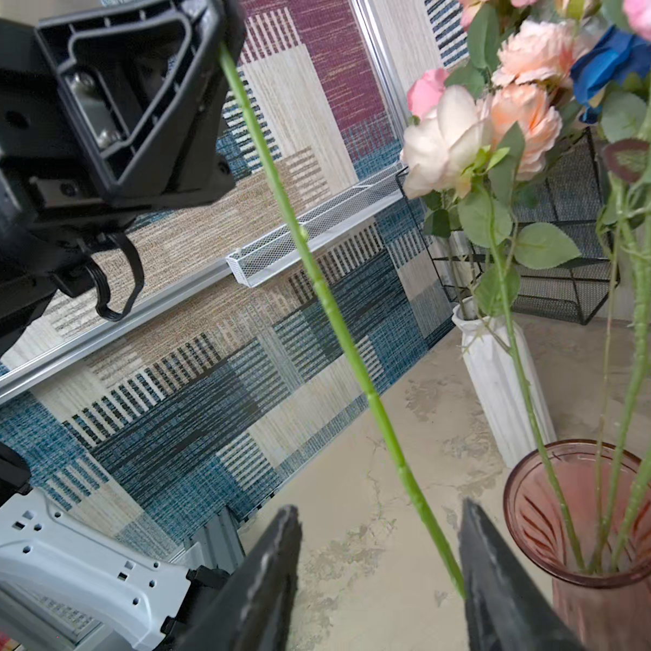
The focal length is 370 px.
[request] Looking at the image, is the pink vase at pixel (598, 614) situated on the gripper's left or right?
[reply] Right
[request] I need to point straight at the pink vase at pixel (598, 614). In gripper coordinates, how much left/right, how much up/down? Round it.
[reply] Right: 6 in and down: 7 in
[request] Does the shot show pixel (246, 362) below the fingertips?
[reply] No
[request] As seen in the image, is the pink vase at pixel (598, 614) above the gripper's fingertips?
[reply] No
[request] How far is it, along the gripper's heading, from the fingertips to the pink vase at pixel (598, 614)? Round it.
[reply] 3 in
